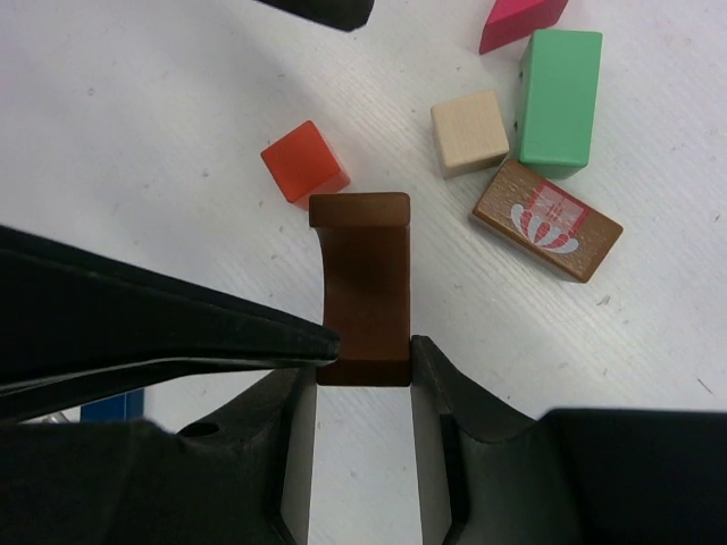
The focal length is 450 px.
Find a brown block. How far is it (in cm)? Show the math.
Position in the image: (520, 204)
Opposite edges: (489, 185), (604, 257)
Size in pixels = √((604 − 489)² + (257 − 185)²) = 136 px
Physical size ≈ 5.8 cm
Depth = focal length × physical size ÷ size in pixels = 450 × 5.8 ÷ 136 = 19.2 cm
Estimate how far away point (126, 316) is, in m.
0.066
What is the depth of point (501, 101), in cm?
22.1
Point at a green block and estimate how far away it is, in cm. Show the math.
Position in the image: (561, 59)
Opposite edges: (520, 100), (595, 107)
Size in pixels = √((595 − 520)² + (107 − 100)²) = 75 px
Physical size ≈ 3.1 cm
Depth = focal length × physical size ÷ size in pixels = 450 × 3.1 ÷ 75 = 18.6 cm
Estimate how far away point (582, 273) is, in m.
0.192
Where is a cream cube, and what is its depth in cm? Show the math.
Position in the image: (470, 136)
Opposite edges: (435, 143), (502, 124)
Size in pixels = √((502 − 435)² + (143 − 124)²) = 70 px
Physical size ≈ 3.0 cm
Depth = focal length × physical size ÷ size in pixels = 450 × 3.0 ÷ 70 = 19.3 cm
